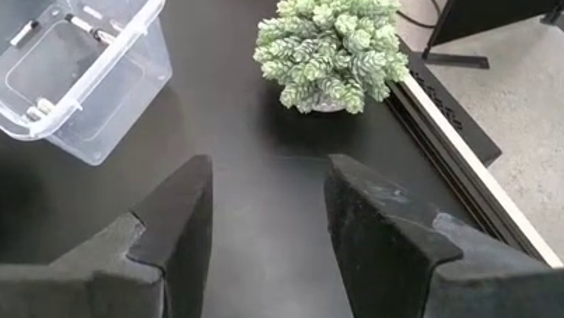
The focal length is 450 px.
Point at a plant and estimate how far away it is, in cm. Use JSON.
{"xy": [326, 52], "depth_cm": 42.0}
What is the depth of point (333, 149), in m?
0.50
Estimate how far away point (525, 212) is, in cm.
129.9
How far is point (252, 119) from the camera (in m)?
0.53
